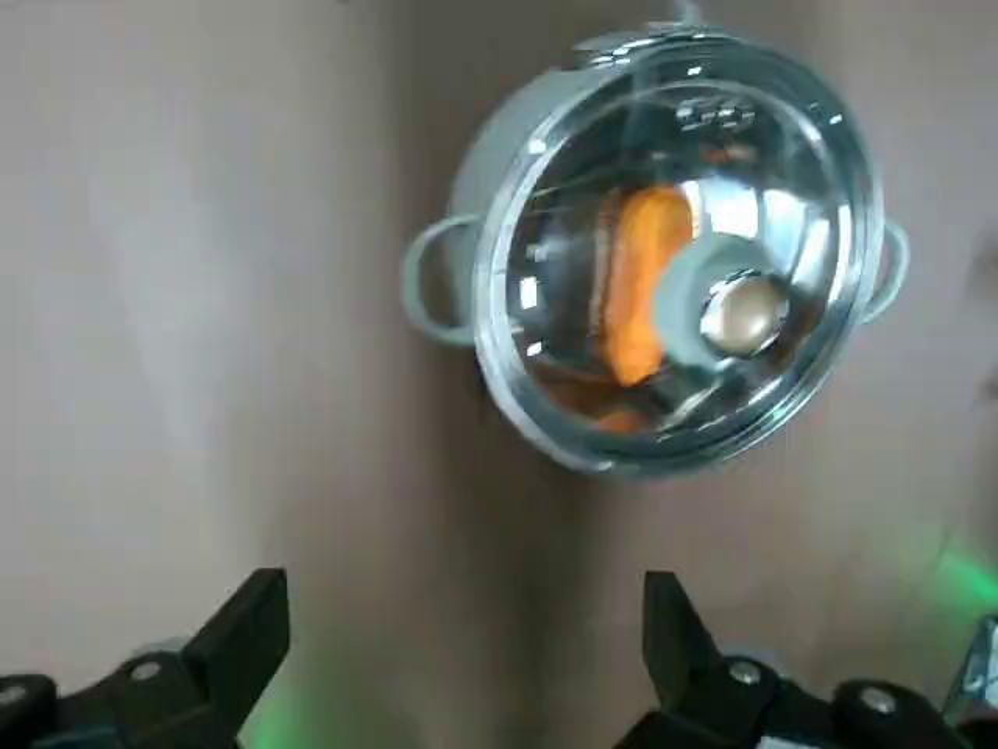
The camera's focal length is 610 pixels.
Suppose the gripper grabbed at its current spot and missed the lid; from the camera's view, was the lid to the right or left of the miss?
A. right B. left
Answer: A
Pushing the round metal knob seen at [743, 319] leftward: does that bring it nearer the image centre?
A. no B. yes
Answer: B
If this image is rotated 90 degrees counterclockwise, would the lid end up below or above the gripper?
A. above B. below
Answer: A
